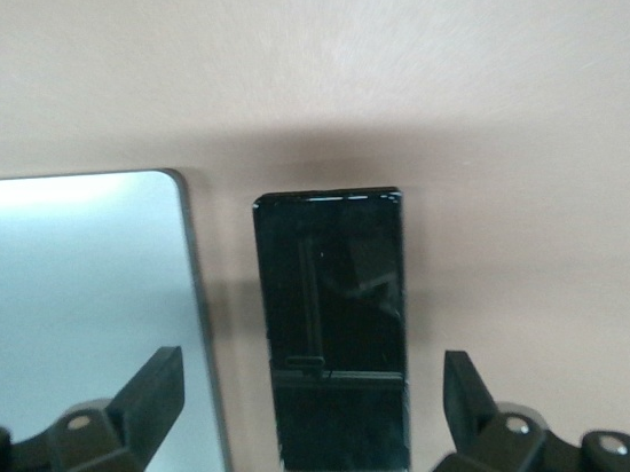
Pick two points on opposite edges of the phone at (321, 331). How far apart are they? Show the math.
True size ≈ 6.8 cm
Opposite edges: (267, 333), (405, 328)
Apparent size = √((405 − 267)² + (333 − 328)²) = 138 px
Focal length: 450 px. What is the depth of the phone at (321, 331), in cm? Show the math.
Distance = focal length × true size / apparent size = 450 × 6.8 / 138 = 22.2 cm
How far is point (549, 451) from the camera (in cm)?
10.0
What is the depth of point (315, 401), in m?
0.227
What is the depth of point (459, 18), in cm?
19.8
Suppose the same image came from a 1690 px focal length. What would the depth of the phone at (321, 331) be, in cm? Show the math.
Distance = focal length × true size / apparent size = 1690 × 6.8 / 138 = 83.3 cm
